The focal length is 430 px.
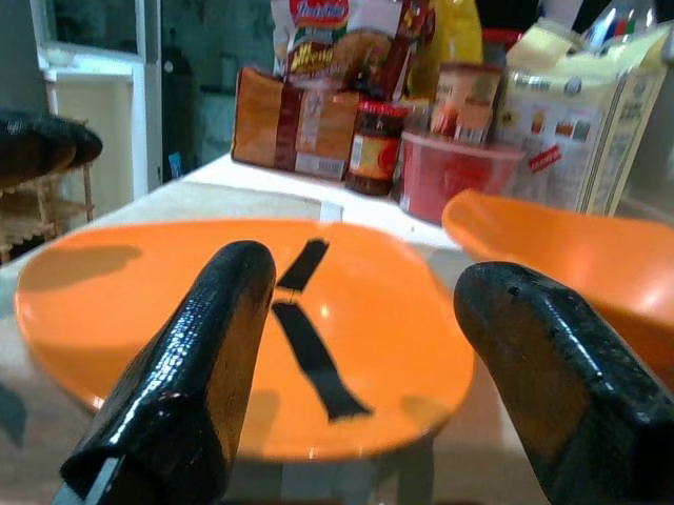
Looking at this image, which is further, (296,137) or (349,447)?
(296,137)

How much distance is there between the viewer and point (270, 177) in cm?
55.2

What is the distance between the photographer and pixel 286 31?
0.543m

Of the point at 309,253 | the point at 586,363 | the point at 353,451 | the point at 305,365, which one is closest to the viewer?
the point at 586,363

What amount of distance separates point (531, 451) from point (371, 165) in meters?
0.474

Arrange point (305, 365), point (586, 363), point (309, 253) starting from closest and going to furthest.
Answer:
point (586, 363), point (305, 365), point (309, 253)

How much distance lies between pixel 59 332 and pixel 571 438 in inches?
8.14

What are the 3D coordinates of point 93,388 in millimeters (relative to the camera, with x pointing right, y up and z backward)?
(-96, -54, -161)

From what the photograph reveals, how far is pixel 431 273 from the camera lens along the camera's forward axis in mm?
278

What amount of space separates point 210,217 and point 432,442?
10.81 inches

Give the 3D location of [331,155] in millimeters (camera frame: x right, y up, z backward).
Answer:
(-16, 128, -578)

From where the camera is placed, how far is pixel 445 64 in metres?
0.467

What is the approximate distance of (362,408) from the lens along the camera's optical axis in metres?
0.168

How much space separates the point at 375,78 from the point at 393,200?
159 mm

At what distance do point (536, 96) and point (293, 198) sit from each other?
1.017ft

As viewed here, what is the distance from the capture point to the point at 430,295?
0.249 meters

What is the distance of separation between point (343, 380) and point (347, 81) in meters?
0.456

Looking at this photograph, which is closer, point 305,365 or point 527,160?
point 305,365

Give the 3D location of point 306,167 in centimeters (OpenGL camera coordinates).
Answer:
(-5.0, 11.3, -58.9)

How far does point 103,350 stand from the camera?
0.189 meters

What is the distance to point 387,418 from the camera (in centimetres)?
15.7

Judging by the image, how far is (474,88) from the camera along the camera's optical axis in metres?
0.442

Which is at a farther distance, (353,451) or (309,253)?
(309,253)
